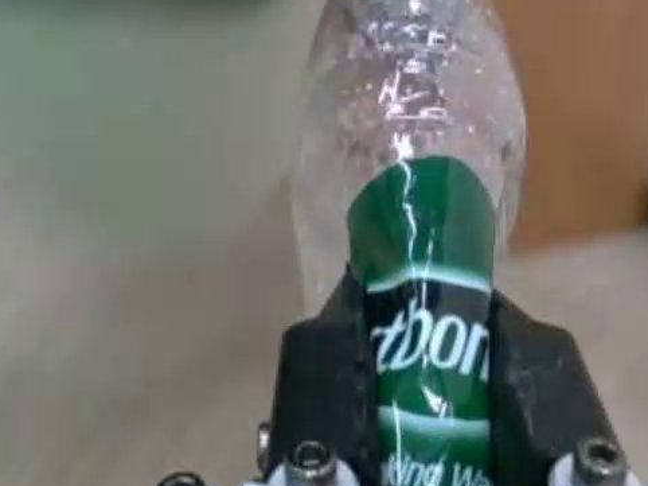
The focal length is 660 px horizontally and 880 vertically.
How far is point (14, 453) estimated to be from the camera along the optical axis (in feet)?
1.302

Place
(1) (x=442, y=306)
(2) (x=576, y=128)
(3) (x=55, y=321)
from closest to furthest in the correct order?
(1) (x=442, y=306) < (3) (x=55, y=321) < (2) (x=576, y=128)

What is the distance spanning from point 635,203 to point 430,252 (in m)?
0.706

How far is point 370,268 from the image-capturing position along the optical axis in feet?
0.408

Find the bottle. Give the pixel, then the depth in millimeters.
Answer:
[420,279], 117 millimeters

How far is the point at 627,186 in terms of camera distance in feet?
2.384

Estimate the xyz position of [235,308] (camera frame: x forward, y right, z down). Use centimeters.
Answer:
(53.1, -7.0, 4.1)

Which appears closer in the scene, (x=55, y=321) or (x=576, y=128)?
(x=55, y=321)

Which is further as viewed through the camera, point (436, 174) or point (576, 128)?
point (576, 128)

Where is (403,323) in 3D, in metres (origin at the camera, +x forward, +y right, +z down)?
(0.114, 0.014, 0.011)

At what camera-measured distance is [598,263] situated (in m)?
0.702

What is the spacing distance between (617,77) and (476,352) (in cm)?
62.5

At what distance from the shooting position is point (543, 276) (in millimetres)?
676

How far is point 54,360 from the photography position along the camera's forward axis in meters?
0.462

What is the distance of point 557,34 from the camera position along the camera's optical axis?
1.971 ft

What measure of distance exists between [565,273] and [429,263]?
0.622 m

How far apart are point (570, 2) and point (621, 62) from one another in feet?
0.320

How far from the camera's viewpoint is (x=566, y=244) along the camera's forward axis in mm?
715
